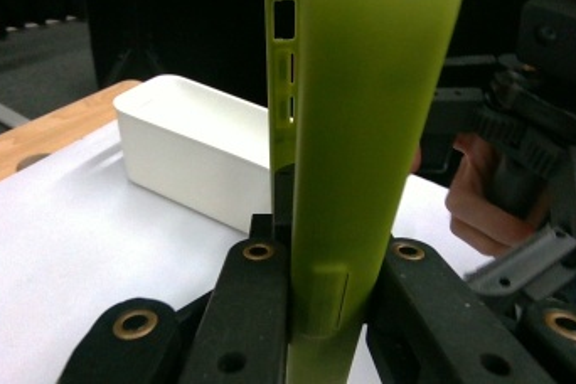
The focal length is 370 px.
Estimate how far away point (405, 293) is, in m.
0.064
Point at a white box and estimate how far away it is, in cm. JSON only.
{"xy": [214, 118], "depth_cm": 41.1}
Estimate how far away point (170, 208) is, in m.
0.382
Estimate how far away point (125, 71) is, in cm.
145.9
